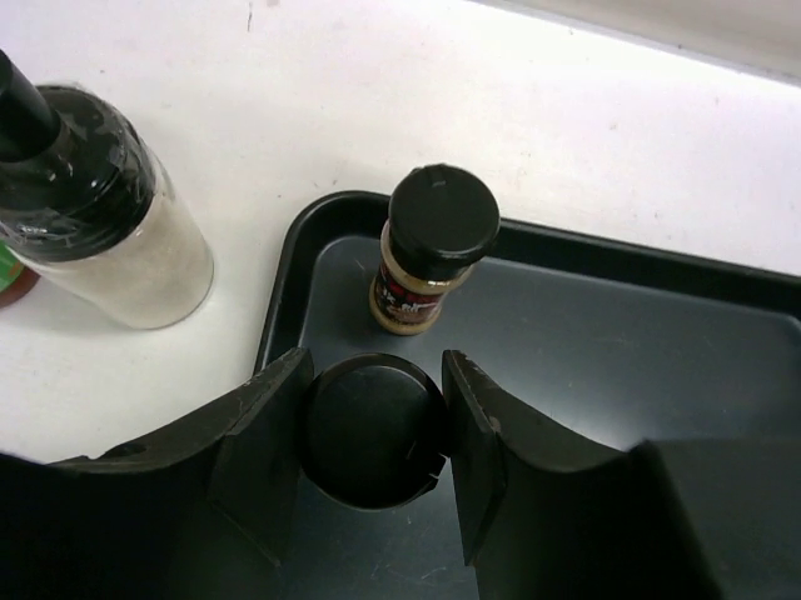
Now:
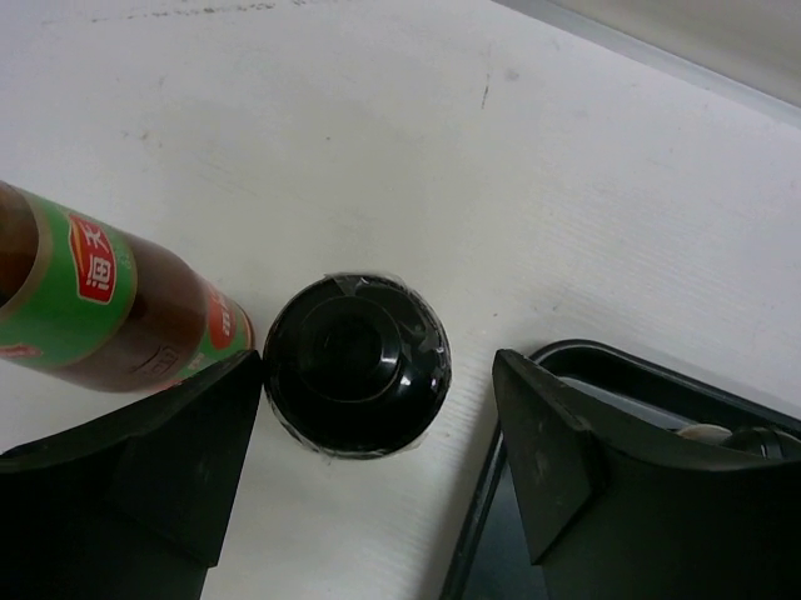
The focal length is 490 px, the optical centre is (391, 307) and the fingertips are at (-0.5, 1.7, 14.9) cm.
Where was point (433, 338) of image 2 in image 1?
[113, 124]
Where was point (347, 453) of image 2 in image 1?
[20, 212]
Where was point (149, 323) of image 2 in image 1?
out of view
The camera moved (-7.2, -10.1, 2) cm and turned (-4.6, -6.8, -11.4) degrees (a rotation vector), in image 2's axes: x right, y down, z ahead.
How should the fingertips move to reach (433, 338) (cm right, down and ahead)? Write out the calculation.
Same point in image 1: (113, 124)
Lens distortion: small
Without the rotation = (113, 124) rotated by (4.6, 6.8, 11.4) degrees = (220, 44)
Parallax in y = 44 - 338 = -294 px
Pixels from centre = 44 - 307 = -263 px
Depth = (focal length · move down - pixels from centre · move ahead) / parallax = (490 · (-10.1) - (-263) · 2) / (-294) = (-4949 - (-526)) / (-294) = -4423 / (-294) = 15.0 cm
Right of the camera = (x - centre x) · depth / focal length = (433 - 391) · 15.0 / 490 = 1.3 cm
Down from the camera = (y - centre y) · depth / focal length = (338 - 307) · 15.0 / 490 = 0.9 cm
From the fingertips = (right, down, depth) - fingertips = (1.3, 0.9, 15.0) - (-0.5, 1.7, 14.9) = (1.8, -0.8, 0.1) cm
Would closing now pinch that exact spot? maybe
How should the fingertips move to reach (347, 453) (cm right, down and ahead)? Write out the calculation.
Same point in image 1: (20, 212)
Lens distortion: small
Without the rotation = (20, 212) rotated by (4.6, 6.8, 11.4) degrees = (124, 117)
Parallax in y = 117 - 453 = -336 px
Pixels from centre = 117 - 307 = -190 px
Depth = (focal length · move down - pixels from centre · move ahead) / parallax = (490 · (-10.1) - (-190) · 2) / (-336) = (-4949 - (-380)) / (-336) = -4569 / (-336) = 13.6 cm
Right of the camera = (x - centre x) · depth / focal length = (347 - 391) · 13.6 / 490 = -1.2 cm
Down from the camera = (y - centre y) · depth / focal length = (453 - 307) · 13.6 / 490 = 4.1 cm
From the fingertips = (right, down, depth) - fingertips = (-1.2, 4.1, 13.6) - (-0.5, 1.7, 14.9) = (-0.7, 2.4, -1.3) cm
Would closing now pinch that exact spot? maybe
